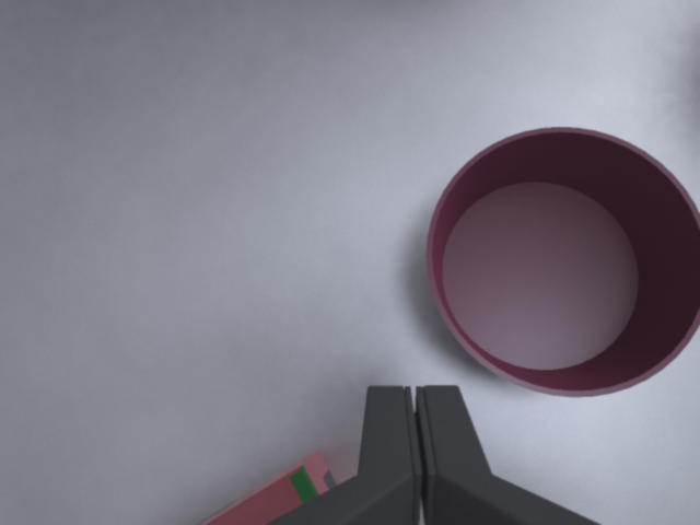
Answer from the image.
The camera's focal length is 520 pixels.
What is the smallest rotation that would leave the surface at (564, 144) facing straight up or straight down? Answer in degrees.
81
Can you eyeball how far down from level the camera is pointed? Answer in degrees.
78
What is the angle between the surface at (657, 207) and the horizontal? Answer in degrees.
80
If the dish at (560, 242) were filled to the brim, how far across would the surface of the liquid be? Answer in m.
0.073
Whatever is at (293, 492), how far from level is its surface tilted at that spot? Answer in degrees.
0
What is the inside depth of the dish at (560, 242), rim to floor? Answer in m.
0.029
